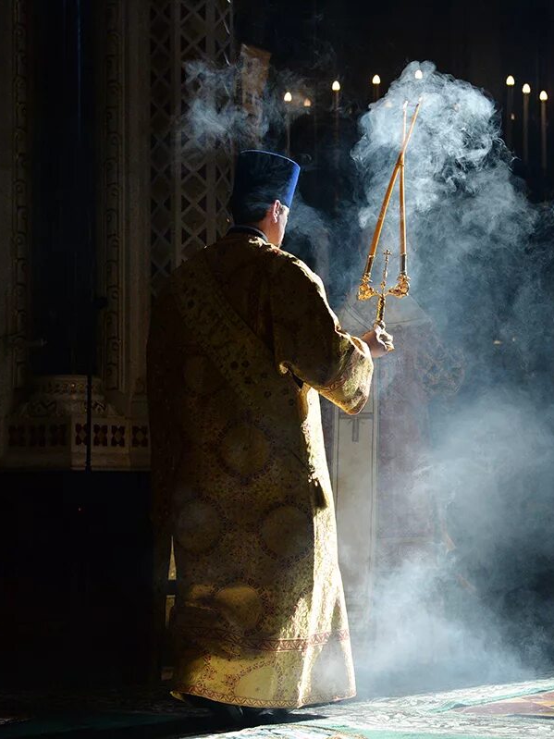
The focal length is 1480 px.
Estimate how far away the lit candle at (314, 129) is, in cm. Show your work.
Opposite edges: (309, 99), (316, 160)
True size ≈ 34.1 cm
Size in the image = √((316 - 309)² + (160 - 99)²) = 61 px
Distance from the camera = focal length · true size / size in the image = 1480 · 34.1 / 61 = 827.3 cm
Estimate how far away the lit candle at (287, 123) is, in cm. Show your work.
Opposite edges: (287, 91), (287, 156)
True size ≈ 31.6 cm
Size in the image = 156 - 91 = 65 px
Distance from the camera = focal length · true size / size in the image = 1480 · 31.6 / 65 = 719.5 cm
